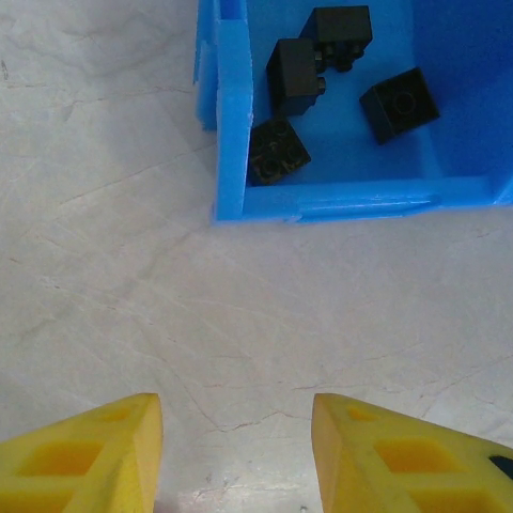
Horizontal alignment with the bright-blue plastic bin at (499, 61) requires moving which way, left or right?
Right.
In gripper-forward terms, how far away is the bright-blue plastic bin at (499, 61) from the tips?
14.7 centimetres.
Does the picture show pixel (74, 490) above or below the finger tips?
Below.
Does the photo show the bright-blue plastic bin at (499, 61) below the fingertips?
No.
